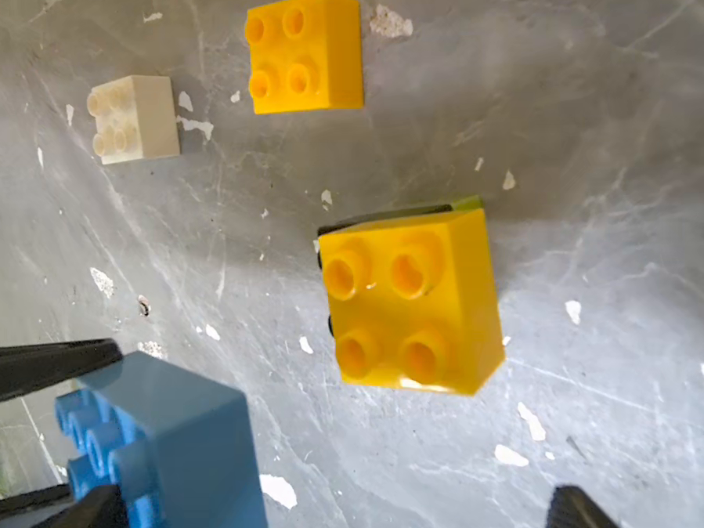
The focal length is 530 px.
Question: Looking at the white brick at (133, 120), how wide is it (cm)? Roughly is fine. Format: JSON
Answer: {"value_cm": 4}

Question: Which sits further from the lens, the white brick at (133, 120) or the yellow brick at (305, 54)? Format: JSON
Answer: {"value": "white brick"}

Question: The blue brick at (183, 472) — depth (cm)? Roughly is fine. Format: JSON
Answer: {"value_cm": 9}

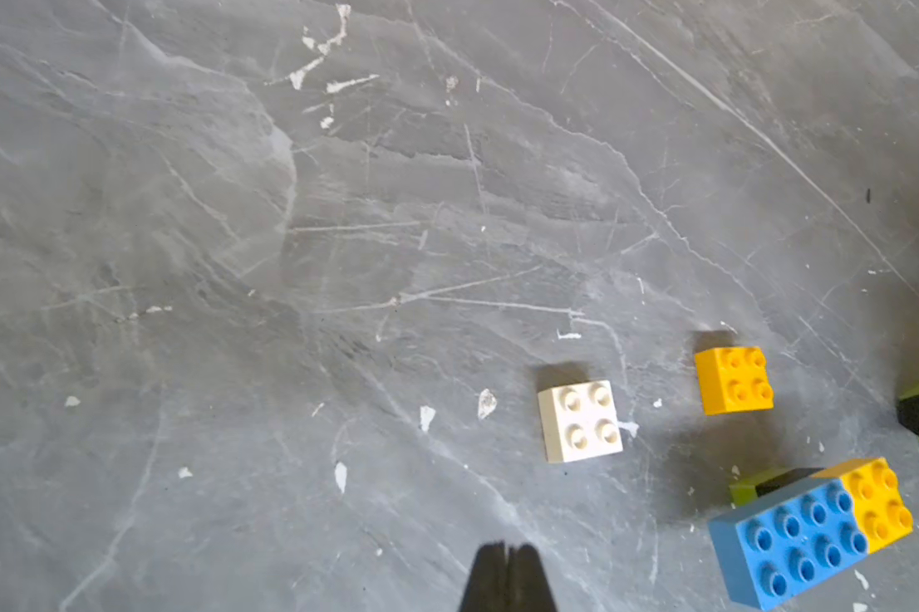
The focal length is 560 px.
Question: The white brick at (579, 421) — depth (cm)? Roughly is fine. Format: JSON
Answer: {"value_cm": 26}

